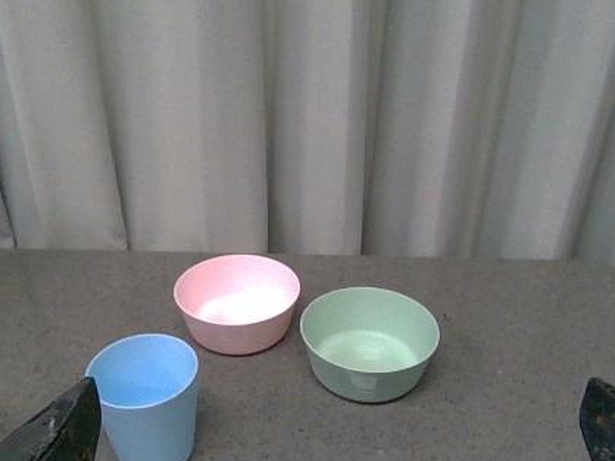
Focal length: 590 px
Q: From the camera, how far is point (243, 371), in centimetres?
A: 51.7 cm
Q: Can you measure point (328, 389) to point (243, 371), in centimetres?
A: 7.8 cm
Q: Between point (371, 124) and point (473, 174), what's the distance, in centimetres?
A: 14.0 cm
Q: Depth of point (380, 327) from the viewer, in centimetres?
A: 55.4 cm
